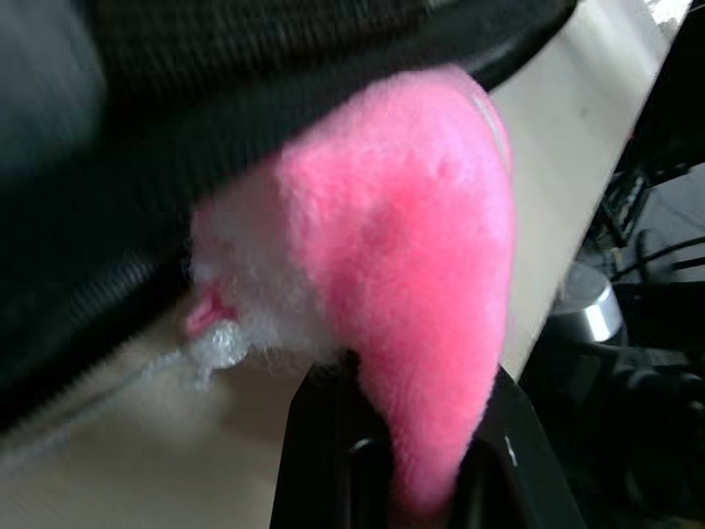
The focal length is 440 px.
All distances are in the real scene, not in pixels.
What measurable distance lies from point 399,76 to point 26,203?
0.184 feet

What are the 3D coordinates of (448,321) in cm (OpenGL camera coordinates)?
(1.2, -0.8, -5.5)

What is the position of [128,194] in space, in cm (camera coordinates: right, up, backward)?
(-3.3, 1.0, -6.4)

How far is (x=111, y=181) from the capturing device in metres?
0.063

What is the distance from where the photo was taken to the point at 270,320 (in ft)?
0.229

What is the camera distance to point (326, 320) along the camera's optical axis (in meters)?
0.062

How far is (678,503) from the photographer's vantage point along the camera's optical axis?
246 mm

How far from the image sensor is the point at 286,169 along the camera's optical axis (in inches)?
2.23

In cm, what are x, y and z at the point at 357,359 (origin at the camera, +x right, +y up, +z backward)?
(0.0, -1.4, -6.2)

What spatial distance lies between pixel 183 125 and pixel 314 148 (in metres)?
0.021

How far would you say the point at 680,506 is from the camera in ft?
0.804

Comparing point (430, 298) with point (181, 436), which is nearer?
point (430, 298)

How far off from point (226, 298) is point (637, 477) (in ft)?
0.977

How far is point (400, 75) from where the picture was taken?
6.1cm

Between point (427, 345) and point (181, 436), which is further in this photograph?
point (181, 436)

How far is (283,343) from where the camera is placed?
71 millimetres

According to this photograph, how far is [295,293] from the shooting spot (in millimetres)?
63

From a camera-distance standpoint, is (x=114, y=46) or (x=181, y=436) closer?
(x=114, y=46)

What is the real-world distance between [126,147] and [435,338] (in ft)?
0.170

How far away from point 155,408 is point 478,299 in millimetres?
69
